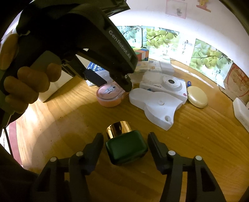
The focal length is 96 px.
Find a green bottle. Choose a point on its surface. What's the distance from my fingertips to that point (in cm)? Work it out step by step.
Where the fingertips would meet: pixel (127, 136), depth ≈ 12.9 cm
Green bottle: pixel (127, 149), depth ≈ 8.2 cm
Forward = object depth - fingertip depth = 8.2 - 12.9 = -4.7 cm
Right of the fingertips ≈ 0.0 cm
Down from the fingertips ≈ -0.1 cm
Distance = sqrt(forward^2 + right^2 + down^2) = sqrt((-4.7)^2 + 0.0^2 + (-0.1)^2) = 4.7 cm
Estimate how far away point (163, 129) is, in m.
0.13
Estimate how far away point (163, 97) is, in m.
0.14
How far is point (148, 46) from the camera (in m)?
0.33
